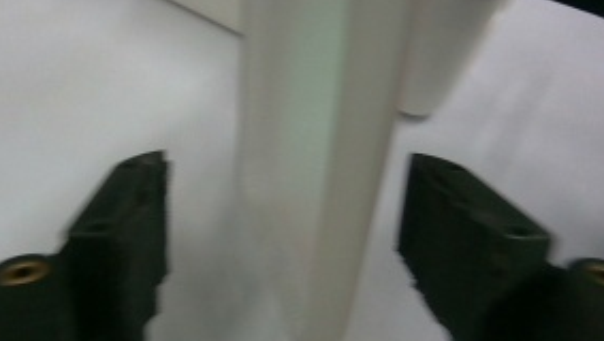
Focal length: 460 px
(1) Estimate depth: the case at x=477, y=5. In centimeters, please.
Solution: 23.5 cm.
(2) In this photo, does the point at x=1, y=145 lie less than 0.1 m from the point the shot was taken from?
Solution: No.
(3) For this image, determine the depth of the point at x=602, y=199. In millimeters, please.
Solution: 291 mm.
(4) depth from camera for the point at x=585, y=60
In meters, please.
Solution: 0.389 m.
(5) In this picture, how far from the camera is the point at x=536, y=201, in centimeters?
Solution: 28.1 cm.
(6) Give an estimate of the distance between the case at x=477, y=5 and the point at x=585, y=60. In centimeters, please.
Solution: 20.5 cm.
